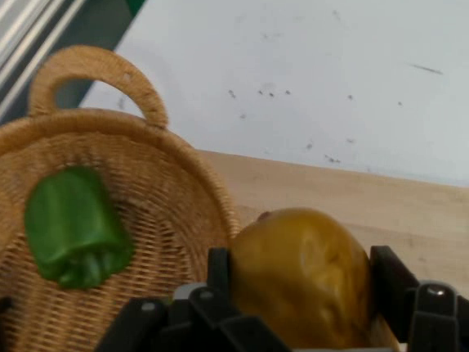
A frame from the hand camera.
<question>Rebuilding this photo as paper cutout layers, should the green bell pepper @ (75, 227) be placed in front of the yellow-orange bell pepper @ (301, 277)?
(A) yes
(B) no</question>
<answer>B</answer>
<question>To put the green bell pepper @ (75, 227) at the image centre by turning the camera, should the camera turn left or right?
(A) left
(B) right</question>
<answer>A</answer>
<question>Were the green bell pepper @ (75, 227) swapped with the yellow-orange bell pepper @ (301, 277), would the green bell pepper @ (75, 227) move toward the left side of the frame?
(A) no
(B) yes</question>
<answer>A</answer>
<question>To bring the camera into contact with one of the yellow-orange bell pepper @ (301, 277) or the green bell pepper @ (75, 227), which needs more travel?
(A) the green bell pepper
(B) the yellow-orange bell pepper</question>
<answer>A</answer>
